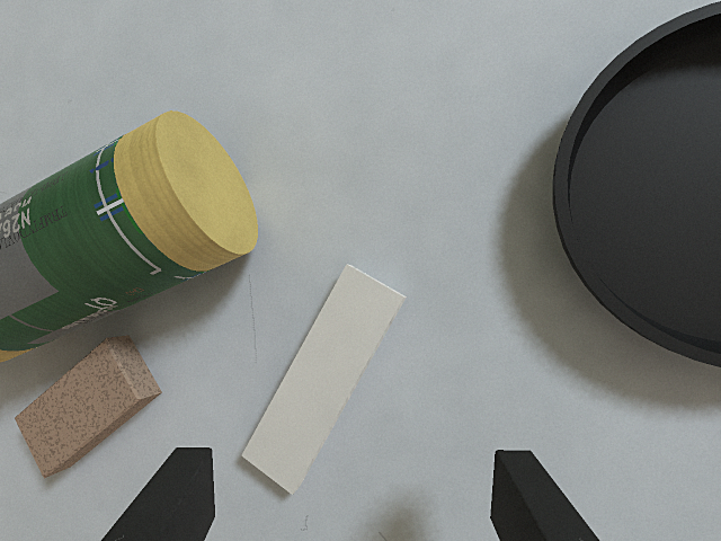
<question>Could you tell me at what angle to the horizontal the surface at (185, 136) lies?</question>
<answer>~90 deg</answer>
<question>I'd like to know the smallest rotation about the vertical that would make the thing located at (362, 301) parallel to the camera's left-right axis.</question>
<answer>~60 deg</answer>
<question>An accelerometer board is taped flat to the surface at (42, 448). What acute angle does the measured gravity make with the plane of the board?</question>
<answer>~90 deg</answer>
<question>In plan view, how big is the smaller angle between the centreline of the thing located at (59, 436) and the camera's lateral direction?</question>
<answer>~37 deg</answer>
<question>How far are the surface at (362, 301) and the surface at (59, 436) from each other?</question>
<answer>~0.130m</answer>
